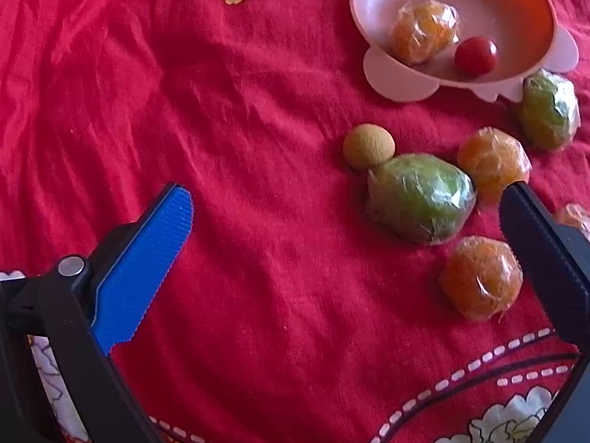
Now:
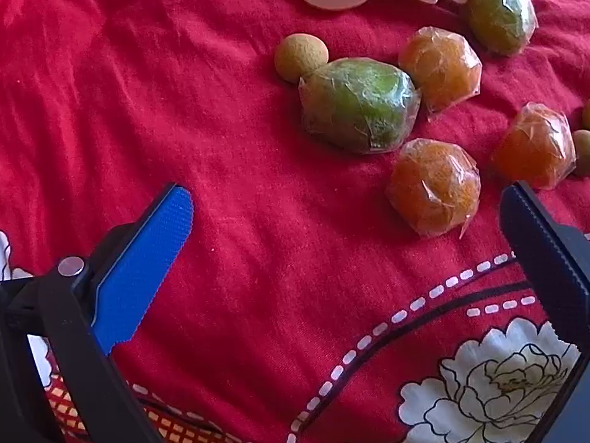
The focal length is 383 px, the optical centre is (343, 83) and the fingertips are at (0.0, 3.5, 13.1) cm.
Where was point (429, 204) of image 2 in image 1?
[480, 296]
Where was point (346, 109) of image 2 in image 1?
[414, 209]
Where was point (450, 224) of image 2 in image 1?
[494, 312]
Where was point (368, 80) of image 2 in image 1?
[436, 184]
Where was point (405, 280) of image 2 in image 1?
[449, 354]
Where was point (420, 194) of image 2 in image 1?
[473, 288]
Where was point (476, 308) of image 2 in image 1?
[504, 379]
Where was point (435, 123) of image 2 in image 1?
[484, 216]
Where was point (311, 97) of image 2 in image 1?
[381, 193]
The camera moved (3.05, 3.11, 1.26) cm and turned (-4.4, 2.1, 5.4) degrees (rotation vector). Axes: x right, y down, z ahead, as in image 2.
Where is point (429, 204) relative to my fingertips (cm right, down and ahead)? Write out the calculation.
Match in image 1: (480, 296)
Lens distortion: too large to triangulate
Depth by eye ≈ 14.0 cm
Right of the camera ≈ 3.3 cm
Down from the camera ≈ 4.6 cm
From the fingertips = (right, down, depth) - fingertips = (3.3, 4.6, 14.0) - (0.0, 3.5, 13.1) = (3.3, 1.1, 0.9) cm
Between the fingers? maybe
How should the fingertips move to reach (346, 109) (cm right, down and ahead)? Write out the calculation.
Match in image 1: (414, 209)
Lens distortion: too large to triangulate
Depth by eye ≈ 16.3 cm
Right of the camera = (x - centre x) · depth / focal length = (346 - 343) · 16.3 / 383 = 0.1 cm
Down from the camera = (y - centre y) · depth / focal length = (109 - 83) · 16.3 / 383 = 1.1 cm
From the fingertips = (right, down, depth) - fingertips = (0.1, 1.1, 16.3) - (0.0, 3.5, 13.1) = (0.1, -2.4, 3.2) cm
Between the fingers? no
